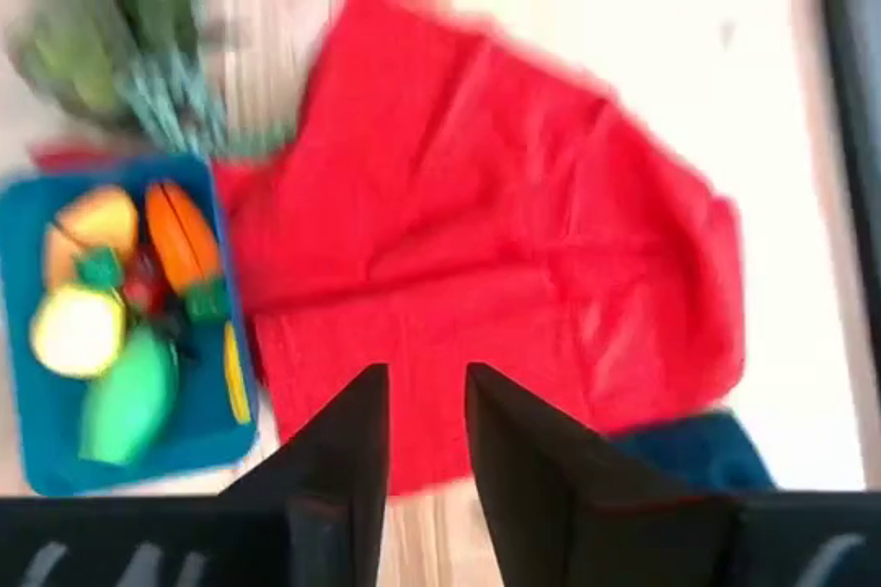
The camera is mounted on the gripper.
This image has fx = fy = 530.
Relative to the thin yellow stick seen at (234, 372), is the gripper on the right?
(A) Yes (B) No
A
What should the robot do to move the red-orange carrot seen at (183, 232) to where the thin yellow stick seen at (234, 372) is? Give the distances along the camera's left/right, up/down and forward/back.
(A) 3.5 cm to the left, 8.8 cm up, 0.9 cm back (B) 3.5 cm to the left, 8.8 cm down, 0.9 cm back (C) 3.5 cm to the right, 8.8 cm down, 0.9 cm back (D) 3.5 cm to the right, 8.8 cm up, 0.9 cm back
C
